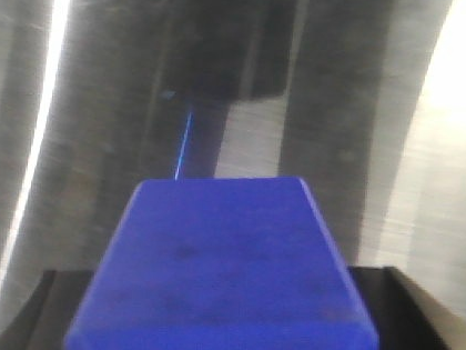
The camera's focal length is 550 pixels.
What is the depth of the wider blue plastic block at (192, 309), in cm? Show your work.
Physical size ≈ 3.8 cm
Opposite edges: (79, 309), (364, 309)
Size in the image = 364 − 79 = 285 px
Distance from the camera = focal length × physical size ÷ size in the image = 550 × 3.8 ÷ 285 = 7.3 cm
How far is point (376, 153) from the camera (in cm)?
21.4
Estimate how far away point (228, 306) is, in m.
0.075
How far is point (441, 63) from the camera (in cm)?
21.1
